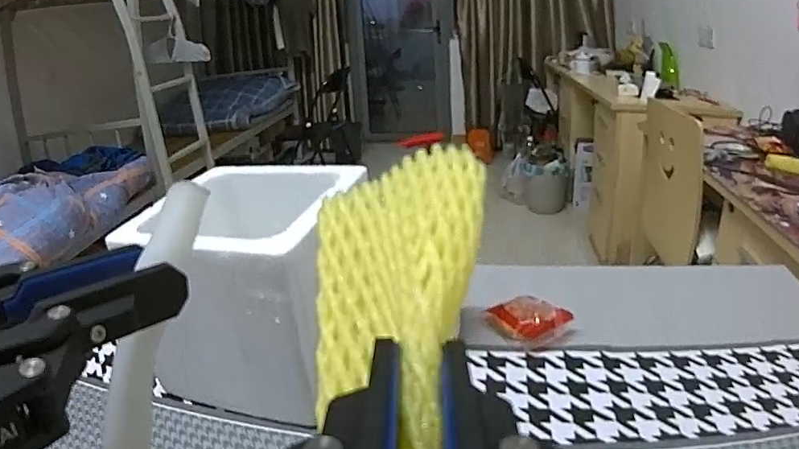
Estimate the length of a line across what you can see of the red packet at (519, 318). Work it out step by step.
True size: about 8.3 cm
Opposite edges: (486, 316), (572, 322)
Size in pixels = sqrt((572 - 486)^2 + (322 - 316)^2) = 86 px
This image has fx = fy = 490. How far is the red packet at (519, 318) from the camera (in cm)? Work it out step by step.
Depth = focal length * true size / size in pixels = 490 * 8.3 / 86 = 47.3 cm
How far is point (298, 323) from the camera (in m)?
0.314
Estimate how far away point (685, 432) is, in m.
0.318
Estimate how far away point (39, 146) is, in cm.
202.8
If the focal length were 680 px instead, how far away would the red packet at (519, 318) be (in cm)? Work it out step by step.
Depth = focal length * true size / size in pixels = 680 * 8.3 / 86 = 65.6 cm
